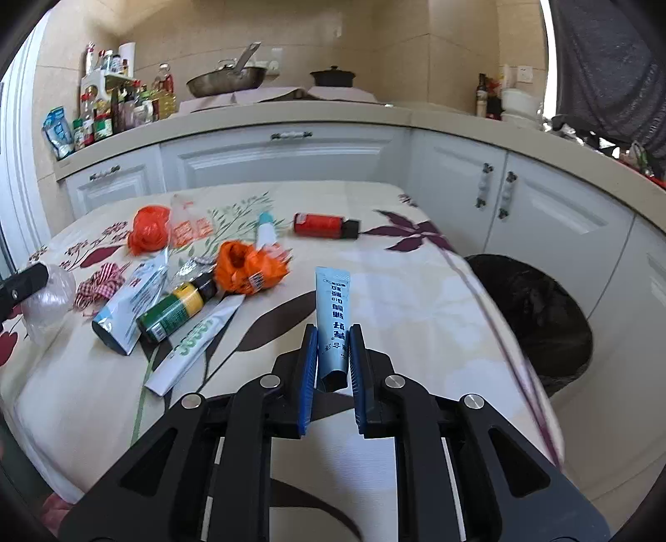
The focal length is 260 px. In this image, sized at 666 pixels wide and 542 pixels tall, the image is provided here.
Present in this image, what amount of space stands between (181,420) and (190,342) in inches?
3.63

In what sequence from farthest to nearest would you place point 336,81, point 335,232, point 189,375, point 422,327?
1. point 336,81
2. point 335,232
3. point 422,327
4. point 189,375

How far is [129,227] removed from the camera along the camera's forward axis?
0.32 m

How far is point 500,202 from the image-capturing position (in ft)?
1.65

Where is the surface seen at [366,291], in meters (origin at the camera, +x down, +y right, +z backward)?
(0.017, 0.025, -0.200)

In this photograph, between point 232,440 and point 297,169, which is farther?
point 297,169

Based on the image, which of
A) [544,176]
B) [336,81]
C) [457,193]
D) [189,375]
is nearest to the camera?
[189,375]

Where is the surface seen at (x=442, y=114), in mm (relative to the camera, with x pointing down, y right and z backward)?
(-440, 310, -589)

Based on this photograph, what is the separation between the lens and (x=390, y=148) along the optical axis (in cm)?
77.9

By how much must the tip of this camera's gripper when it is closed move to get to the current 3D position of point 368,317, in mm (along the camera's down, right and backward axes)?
(-3, 23, -47)

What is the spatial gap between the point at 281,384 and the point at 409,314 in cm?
12.6

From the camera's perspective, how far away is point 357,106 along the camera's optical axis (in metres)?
0.66

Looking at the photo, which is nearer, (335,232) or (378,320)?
(378,320)

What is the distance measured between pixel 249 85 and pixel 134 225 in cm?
77.0

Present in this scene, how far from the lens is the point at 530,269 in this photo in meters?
0.36

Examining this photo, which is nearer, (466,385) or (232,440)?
(232,440)

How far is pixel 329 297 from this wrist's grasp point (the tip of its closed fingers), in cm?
2.3

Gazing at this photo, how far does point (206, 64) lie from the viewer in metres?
0.80

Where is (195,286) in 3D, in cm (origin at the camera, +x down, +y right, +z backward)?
(1.3, -10.2, -17.0)

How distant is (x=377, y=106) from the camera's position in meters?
0.67

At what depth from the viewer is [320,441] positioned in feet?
0.34

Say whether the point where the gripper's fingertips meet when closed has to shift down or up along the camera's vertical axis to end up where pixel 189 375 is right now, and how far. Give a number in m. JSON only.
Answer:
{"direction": "down", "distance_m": 0.027}

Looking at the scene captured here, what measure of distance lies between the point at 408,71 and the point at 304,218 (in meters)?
1.00

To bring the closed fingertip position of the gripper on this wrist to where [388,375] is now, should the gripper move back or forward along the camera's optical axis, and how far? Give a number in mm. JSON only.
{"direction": "back", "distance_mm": 46}

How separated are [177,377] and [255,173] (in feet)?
2.23

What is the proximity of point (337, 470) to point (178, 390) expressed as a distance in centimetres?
9.8

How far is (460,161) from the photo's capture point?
60.5 cm
